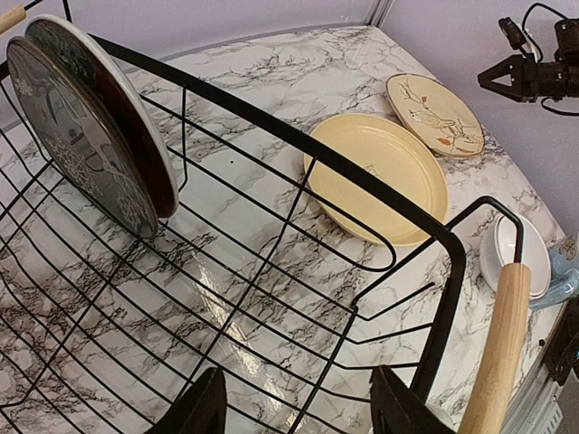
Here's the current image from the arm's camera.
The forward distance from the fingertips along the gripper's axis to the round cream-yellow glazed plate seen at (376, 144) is 35.5 centimeters.
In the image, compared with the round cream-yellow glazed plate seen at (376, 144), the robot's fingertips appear lower.
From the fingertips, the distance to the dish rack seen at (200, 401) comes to 3.6 centimeters.
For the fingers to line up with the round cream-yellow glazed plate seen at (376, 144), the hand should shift 11.1 centimeters to the right.
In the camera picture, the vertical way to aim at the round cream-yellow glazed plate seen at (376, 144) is up.
